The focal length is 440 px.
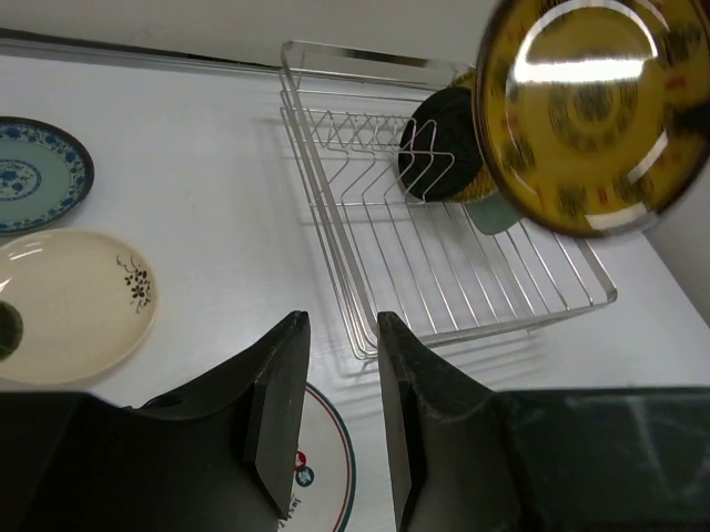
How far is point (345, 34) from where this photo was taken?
66.9 cm

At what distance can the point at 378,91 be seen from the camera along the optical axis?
726mm

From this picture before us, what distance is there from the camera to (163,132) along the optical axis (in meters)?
0.53

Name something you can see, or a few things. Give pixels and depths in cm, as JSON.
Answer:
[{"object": "black plate", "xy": [440, 145], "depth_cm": 55.3}, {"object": "cream plate", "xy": [72, 303], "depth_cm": 38.8}]

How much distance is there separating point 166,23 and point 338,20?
9.54 inches

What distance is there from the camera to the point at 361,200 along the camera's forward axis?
1.891ft

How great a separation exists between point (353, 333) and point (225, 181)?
0.24 metres

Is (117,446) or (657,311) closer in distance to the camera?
(117,446)

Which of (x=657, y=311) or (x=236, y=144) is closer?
(x=236, y=144)

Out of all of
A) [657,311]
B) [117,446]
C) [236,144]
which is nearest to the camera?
[117,446]

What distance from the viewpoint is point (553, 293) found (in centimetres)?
60.5

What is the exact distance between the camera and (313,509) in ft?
1.19

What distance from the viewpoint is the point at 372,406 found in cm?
43.3

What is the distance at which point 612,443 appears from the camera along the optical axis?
31mm

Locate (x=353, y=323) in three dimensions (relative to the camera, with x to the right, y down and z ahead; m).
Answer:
(-0.005, 0.055, 0.473)

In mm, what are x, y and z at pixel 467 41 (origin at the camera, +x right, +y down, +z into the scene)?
(190, -402, 749)

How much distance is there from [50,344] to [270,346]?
0.35m

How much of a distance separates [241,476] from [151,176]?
0.49 meters
